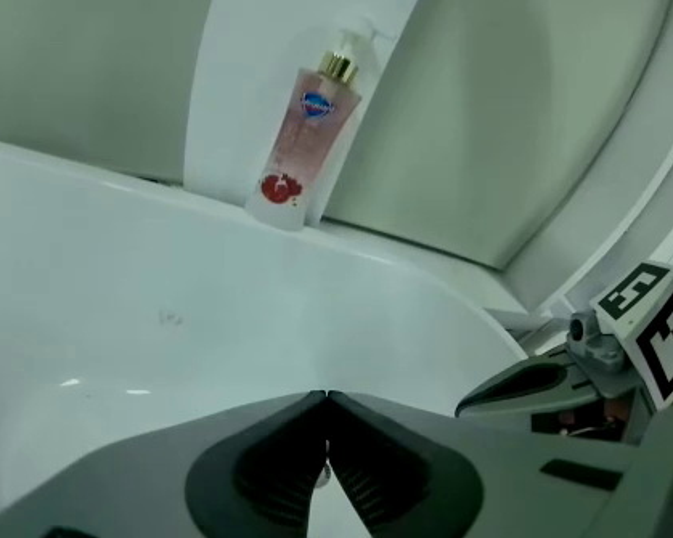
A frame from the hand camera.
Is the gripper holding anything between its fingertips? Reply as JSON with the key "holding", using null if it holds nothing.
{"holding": null}
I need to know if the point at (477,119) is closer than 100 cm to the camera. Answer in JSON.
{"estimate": true}
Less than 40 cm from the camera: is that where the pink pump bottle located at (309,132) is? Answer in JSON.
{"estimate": true}
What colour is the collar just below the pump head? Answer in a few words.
Shiny gold
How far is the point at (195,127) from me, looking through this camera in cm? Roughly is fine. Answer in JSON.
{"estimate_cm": 23}
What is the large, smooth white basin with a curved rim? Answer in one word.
Bathtub
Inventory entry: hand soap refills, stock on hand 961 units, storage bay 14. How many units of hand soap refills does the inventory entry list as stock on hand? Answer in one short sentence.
The entry lists 961 units on hand.
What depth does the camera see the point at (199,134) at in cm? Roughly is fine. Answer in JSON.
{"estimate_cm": 24}
